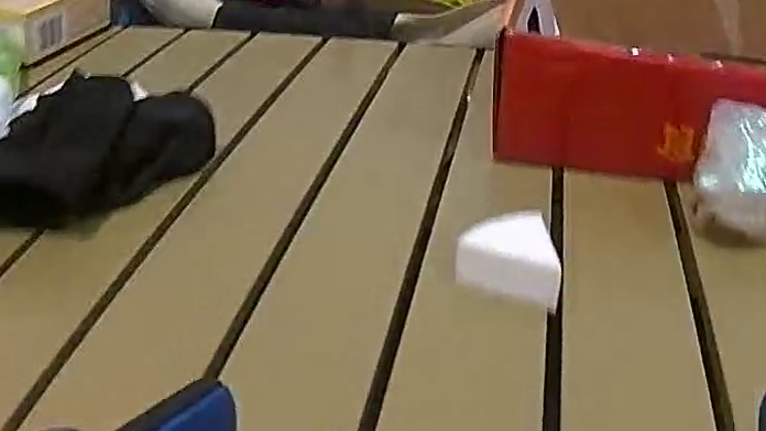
The cloth at (89, 153) remains still. In the picture, must the wedge travel down or up to get to it?
=> up
is the cloth at (89, 153) left or right of the wedge in this picture?
=> left
The wedge narrower than 10 cm?
=> yes
